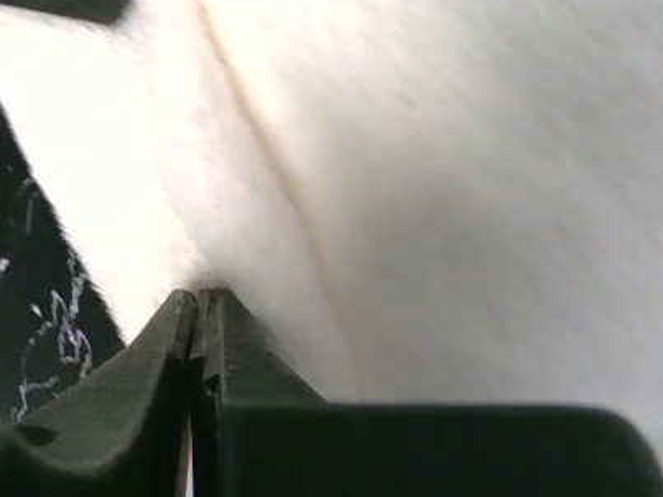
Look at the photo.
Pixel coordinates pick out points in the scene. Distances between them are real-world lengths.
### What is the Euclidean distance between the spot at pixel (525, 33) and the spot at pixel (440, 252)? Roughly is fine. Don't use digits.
four centimetres

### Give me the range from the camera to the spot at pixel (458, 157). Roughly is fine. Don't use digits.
twelve centimetres

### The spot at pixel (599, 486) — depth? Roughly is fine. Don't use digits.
three centimetres

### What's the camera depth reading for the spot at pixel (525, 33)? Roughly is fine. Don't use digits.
eleven centimetres

